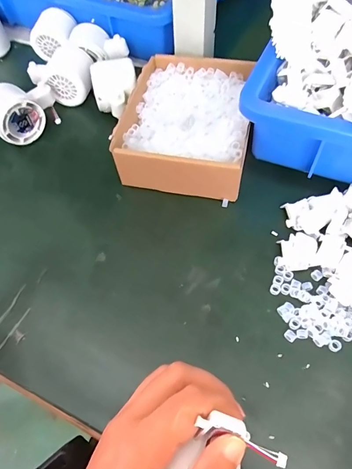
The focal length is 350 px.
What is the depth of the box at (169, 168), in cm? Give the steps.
Edge pixels: (191, 56), (170, 193)
Actual size ≈ 15.8 cm
Apparent size = sqrt((191 - 170)^2 + (193 - 56)^2) = 139 px
Depth = focal length * actual size / apparent size = 350 * 15.8 / 139 = 39.8 cm
